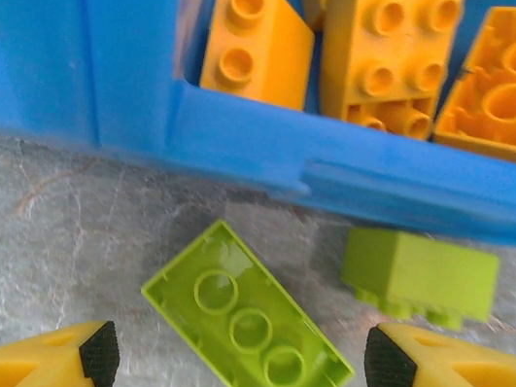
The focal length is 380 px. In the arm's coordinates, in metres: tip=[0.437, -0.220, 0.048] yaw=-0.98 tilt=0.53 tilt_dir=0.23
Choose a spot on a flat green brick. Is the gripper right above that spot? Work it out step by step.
Flat green brick: at (247, 330)
Spot straight below the gripper: (228, 318)
Offset right in the picture ≈ 0.007 m
Offset up in the picture ≈ -0.004 m
Picture right, in the arm's axes = (cos(yaw), sin(yaw)) = (cos(-0.98), sin(-0.98)) = (0.557, -0.830)
Picture up, in the arm's axes = (-sin(yaw), cos(yaw)) = (0.830, 0.557)
Move = offset right × picture right + offset up × picture up = 0.007 × (0.557, -0.830) + (-0.004) × (0.830, 0.557) = (0.001, -0.008) m
New position = tip + move = (0.437, -0.220) + (0.001, -0.008) = (0.438, -0.228) m
Distance to move = √(0.001² + (-0.008)²) = 0.008 m
Lined up (within 0.02 m)? 0.008 < 0.02, so yes
